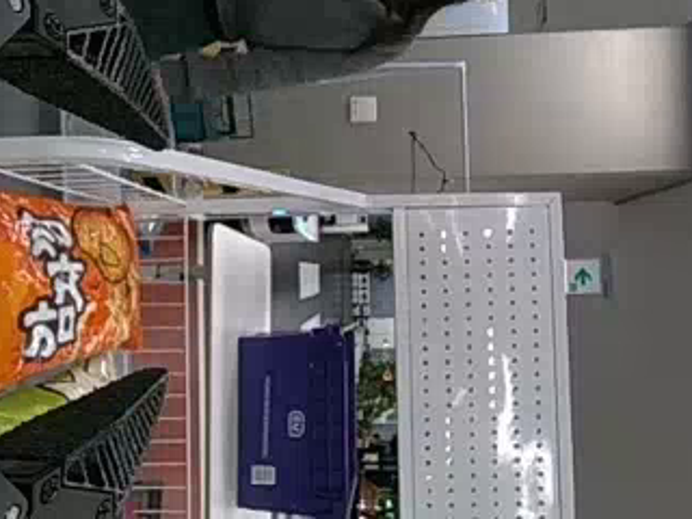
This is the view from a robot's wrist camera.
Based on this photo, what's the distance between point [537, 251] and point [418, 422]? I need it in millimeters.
Around 235 millimeters
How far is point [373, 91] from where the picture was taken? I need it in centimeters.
Around 221.8 centimeters
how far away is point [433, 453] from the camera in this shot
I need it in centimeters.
Around 52.0 centimeters
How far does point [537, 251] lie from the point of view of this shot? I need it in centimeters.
Around 52.7 centimeters
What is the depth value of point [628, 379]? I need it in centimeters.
Around 271.8 centimeters
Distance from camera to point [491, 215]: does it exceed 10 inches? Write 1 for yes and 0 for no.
1
